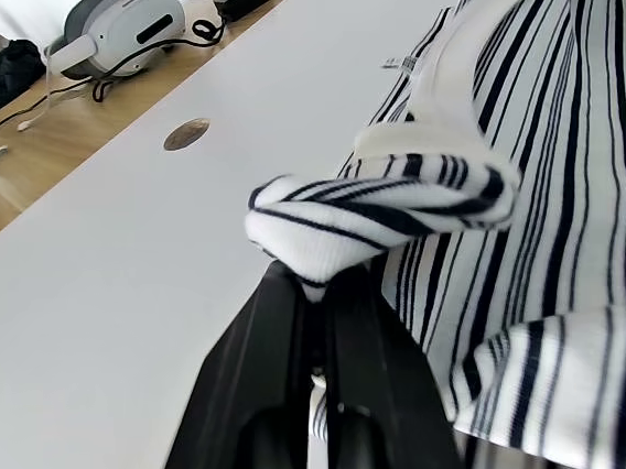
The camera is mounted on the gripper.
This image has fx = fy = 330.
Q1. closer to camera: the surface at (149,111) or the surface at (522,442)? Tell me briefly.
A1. That would be the surface at (522,442).

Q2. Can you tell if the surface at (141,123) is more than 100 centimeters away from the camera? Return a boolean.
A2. False

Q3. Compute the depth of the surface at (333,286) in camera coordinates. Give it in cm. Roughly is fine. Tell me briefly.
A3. 7 centimeters, roughly.

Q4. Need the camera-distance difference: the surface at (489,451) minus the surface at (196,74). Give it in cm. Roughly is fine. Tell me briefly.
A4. Just about -38 centimeters.

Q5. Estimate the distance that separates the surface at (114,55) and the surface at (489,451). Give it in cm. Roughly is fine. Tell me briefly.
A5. Somewhere around 65 centimeters.

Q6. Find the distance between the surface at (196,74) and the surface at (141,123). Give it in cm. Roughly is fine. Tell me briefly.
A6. About 11 centimeters.

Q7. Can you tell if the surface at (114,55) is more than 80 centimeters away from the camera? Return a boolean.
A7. False

